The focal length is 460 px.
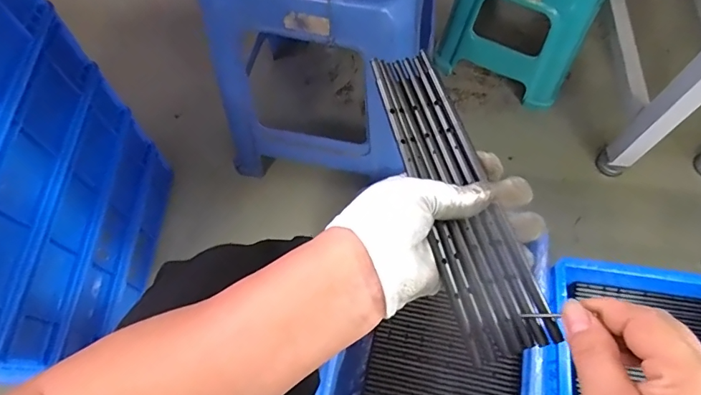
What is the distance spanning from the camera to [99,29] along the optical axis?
999mm

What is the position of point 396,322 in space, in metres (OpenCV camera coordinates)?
(0.073, 0.196, 0.715)

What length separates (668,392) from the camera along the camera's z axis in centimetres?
21.3

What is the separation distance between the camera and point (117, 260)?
72.8 centimetres

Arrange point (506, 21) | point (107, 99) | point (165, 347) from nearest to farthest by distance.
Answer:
point (165, 347), point (107, 99), point (506, 21)

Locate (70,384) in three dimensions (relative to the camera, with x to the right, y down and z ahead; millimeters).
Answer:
(-162, 109, 268)

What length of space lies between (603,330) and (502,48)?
751 mm

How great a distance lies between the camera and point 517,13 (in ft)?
3.608

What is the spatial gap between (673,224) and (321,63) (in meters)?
0.790

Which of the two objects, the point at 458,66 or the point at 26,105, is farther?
the point at 458,66

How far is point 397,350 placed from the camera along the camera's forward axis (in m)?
0.706

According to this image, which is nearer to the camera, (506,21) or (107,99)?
(107,99)

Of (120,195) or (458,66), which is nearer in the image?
(120,195)

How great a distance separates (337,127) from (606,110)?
55.3cm

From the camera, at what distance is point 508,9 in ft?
3.581

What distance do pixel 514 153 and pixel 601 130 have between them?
0.609ft

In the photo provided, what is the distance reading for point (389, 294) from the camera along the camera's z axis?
0.268m

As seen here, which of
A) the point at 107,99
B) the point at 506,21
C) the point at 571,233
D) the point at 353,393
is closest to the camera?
the point at 107,99

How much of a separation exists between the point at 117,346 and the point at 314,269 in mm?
132

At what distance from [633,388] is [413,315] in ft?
1.641

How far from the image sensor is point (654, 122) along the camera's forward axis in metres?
0.750

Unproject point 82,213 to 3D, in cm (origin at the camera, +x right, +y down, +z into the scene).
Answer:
(-36.5, 2.2, 63.0)

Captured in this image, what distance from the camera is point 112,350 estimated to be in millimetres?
281
